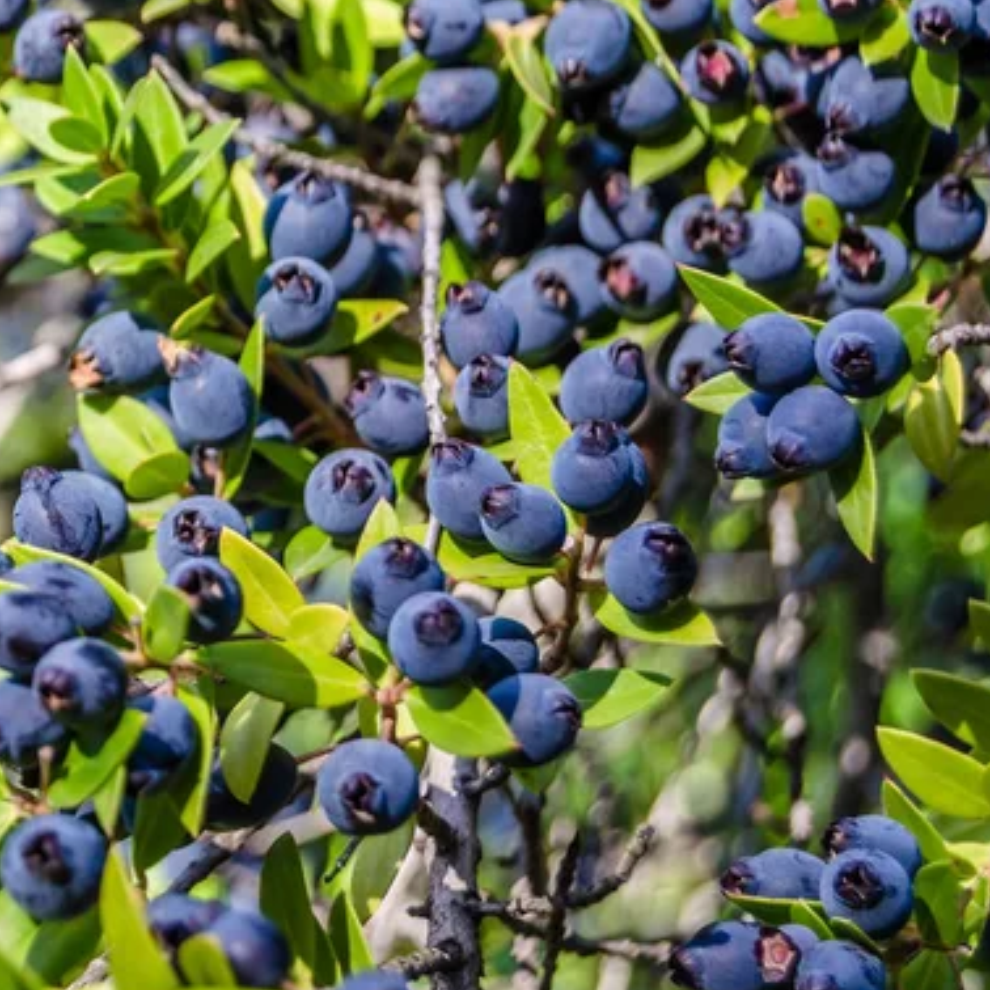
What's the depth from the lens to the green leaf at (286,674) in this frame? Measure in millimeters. ~226 mm
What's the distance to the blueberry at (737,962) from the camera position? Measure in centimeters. ~23.0 cm
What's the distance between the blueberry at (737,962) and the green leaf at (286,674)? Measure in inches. ~1.8 in
